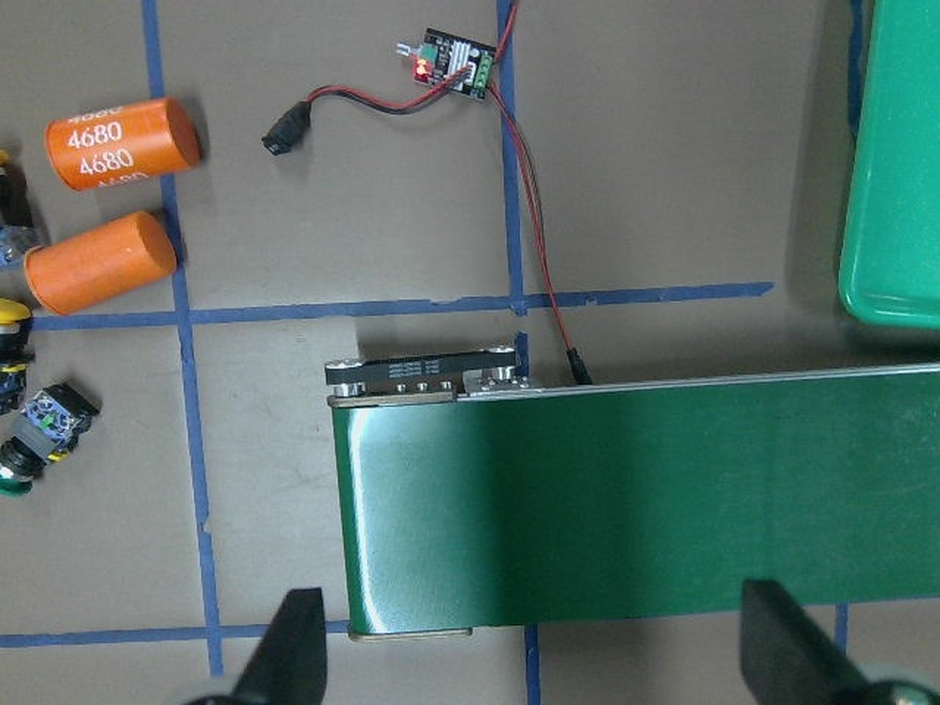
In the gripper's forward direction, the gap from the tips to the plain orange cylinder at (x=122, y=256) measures 29.2 cm.
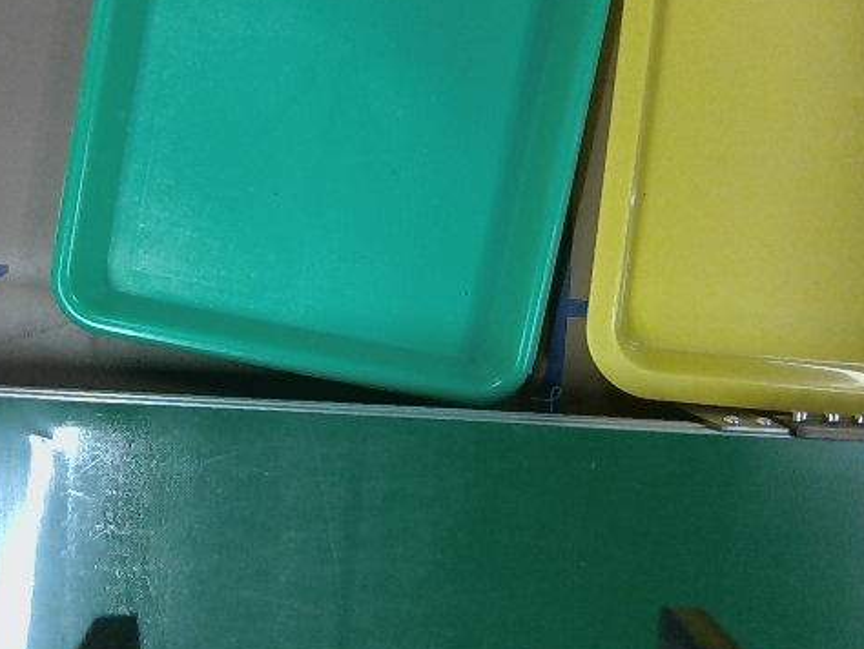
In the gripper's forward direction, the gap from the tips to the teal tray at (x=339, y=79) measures 30.4 cm.
